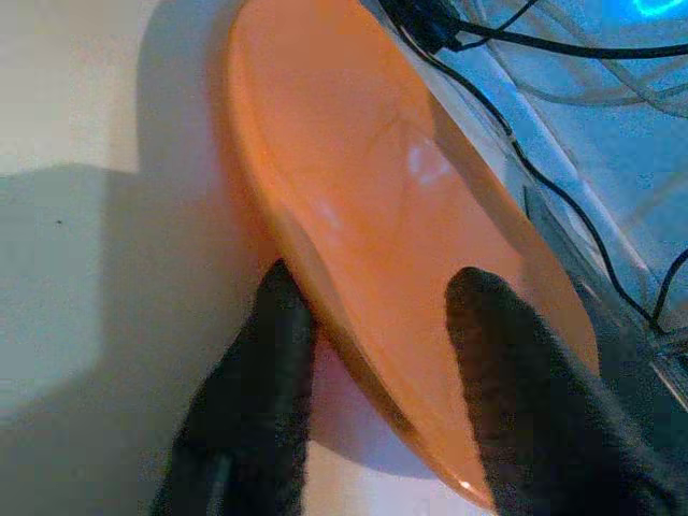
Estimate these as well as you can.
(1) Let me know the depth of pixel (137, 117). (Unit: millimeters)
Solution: About 105 mm.
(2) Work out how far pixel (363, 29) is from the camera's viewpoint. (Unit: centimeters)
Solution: About 21.4 cm.
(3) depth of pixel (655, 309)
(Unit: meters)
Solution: About 0.478 m.
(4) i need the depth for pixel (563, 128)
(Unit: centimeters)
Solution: About 43.7 cm.
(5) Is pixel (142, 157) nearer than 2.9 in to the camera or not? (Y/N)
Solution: N.
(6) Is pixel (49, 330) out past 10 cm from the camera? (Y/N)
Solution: N.
